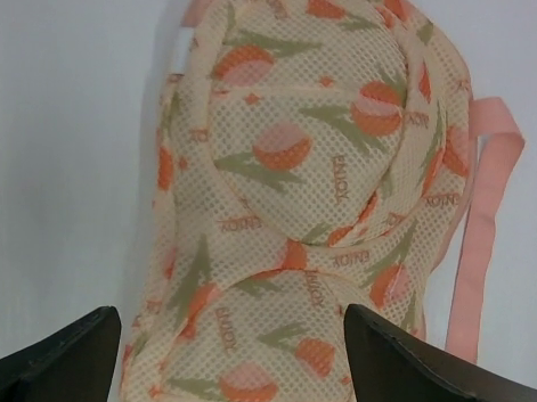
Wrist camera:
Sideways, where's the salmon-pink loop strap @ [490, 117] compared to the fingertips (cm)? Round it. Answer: In the left-right direction, the salmon-pink loop strap @ [490, 117] is displaced from the claw by 16 centimetres right.
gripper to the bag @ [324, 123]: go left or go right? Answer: The bag is positioned to the gripper's right.
